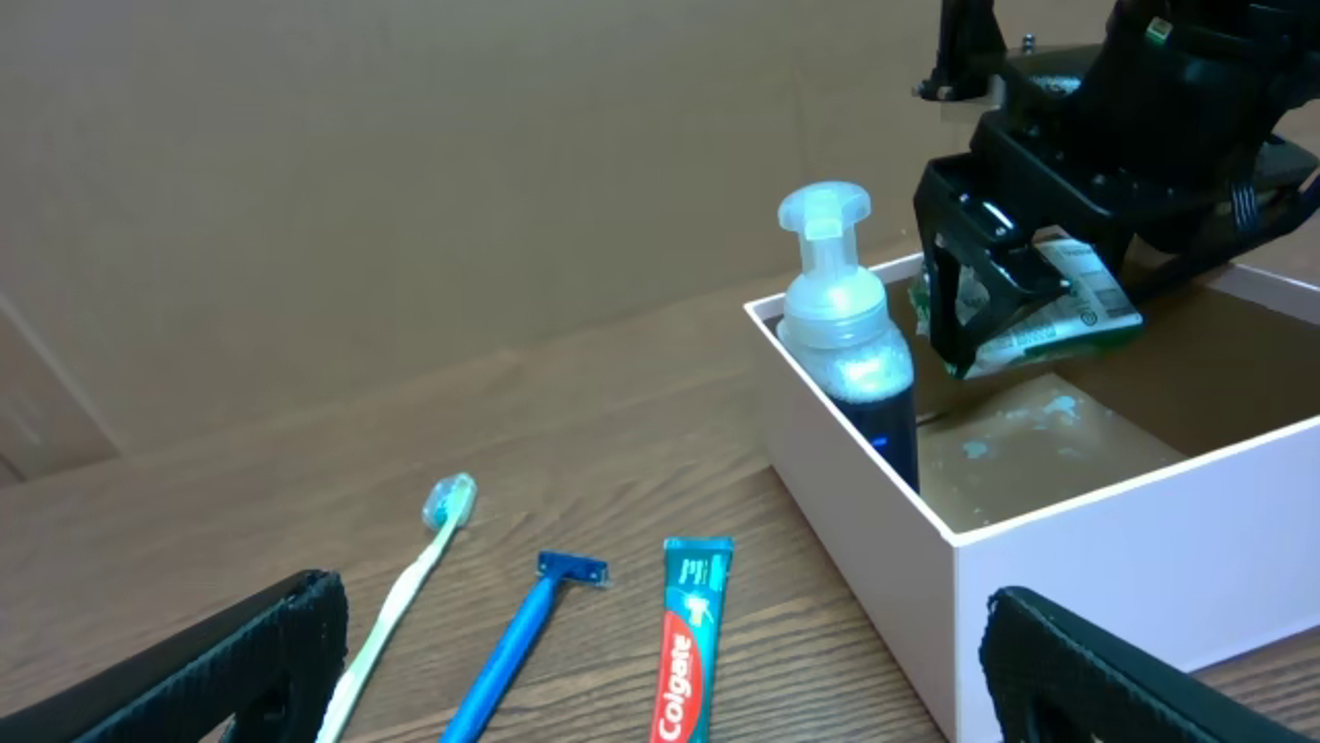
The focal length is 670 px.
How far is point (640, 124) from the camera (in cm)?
54.4
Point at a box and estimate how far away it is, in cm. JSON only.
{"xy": [1170, 550], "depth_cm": 20.2}
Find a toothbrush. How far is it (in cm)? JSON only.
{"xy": [446, 508], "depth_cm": 40.9}
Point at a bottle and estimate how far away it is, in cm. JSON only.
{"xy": [840, 337], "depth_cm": 27.0}
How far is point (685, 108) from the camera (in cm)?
54.4
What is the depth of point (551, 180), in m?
0.55
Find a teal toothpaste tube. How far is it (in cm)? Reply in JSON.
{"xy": [698, 558], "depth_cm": 33.0}
